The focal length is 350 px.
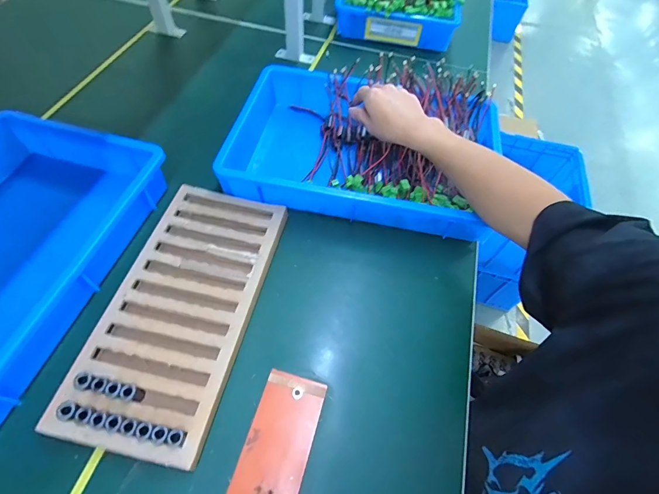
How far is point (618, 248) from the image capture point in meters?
0.303

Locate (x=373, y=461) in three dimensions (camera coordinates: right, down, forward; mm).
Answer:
(49, 241, 397)

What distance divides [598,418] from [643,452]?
0.043 meters

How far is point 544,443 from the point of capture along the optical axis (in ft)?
0.960

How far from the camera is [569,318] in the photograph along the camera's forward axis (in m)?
0.332

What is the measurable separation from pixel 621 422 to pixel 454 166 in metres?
0.336

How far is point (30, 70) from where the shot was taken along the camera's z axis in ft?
2.968

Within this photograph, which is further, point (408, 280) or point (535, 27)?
point (535, 27)

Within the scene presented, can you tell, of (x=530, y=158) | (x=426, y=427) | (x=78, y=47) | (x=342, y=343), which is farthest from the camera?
(x=530, y=158)

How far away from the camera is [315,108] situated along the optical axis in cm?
68.7

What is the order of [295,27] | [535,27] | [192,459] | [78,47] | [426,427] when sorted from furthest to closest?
1. [535,27]
2. [78,47]
3. [295,27]
4. [426,427]
5. [192,459]

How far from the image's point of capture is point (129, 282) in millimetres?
470

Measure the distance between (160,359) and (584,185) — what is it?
1.147 m

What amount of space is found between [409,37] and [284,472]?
86.0cm

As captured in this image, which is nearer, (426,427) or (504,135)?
(426,427)

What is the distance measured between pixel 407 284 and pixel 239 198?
0.292m

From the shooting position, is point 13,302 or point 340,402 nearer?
point 340,402

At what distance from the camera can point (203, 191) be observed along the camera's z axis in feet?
1.843

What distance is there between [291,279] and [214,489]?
25.9 centimetres

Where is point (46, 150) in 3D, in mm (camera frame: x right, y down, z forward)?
(-469, -161, 586)

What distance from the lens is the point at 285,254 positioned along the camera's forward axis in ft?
1.754

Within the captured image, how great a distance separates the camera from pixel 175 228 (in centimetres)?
52.3

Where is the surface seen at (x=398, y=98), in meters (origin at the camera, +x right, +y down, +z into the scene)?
(0.099, -0.213, 0.508)
